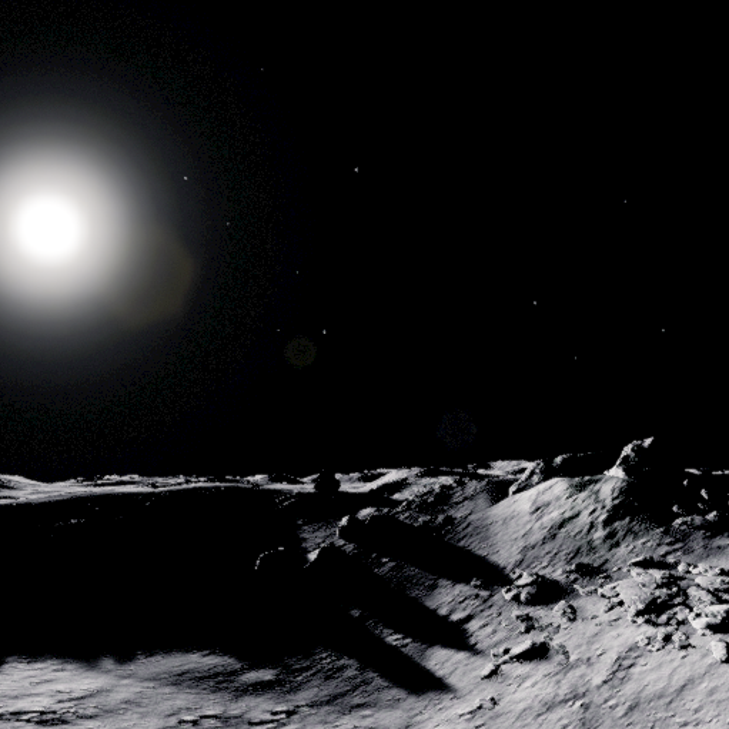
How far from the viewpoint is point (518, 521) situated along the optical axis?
114 feet

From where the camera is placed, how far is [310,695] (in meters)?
21.0

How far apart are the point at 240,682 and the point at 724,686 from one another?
2087cm

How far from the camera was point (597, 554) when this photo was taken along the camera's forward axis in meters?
27.5

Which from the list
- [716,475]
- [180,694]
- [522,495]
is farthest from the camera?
[522,495]

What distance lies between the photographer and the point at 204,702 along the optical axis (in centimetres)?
2047

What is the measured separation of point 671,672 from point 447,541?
1977 centimetres

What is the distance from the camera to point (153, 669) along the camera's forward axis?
77.8 feet

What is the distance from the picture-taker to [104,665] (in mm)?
24116

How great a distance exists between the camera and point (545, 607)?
24.2 metres

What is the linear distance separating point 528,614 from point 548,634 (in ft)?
7.48

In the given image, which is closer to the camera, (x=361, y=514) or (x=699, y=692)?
(x=699, y=692)

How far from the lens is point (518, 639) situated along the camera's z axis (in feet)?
72.9

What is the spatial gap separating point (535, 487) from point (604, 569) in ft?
46.3

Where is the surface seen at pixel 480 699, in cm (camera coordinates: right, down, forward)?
(501, 1473, 1881)

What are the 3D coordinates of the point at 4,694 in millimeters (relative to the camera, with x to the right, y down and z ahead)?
(-16627, 15551, 20393)

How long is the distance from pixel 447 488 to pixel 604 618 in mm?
25577

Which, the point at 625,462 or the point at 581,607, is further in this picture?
the point at 625,462

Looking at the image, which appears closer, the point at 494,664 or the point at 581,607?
the point at 494,664

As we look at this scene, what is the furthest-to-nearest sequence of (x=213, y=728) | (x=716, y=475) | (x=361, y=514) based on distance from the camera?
(x=361, y=514)
(x=716, y=475)
(x=213, y=728)

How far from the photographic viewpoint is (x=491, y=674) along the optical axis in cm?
2028

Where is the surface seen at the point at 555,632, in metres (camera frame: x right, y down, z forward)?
(9.46, 13.55, 21.69)

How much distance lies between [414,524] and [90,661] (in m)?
25.1
